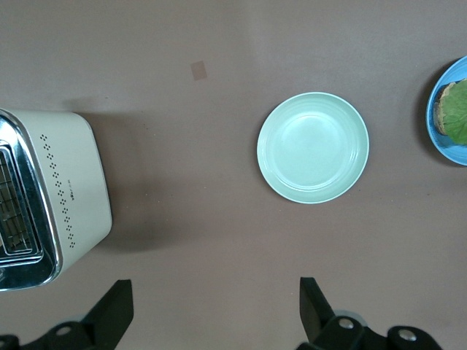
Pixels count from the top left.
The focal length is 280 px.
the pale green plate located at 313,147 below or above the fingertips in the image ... above
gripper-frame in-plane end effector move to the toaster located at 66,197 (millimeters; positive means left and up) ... (237, 12)
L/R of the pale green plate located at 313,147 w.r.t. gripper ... right
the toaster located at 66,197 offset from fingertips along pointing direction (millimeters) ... 246
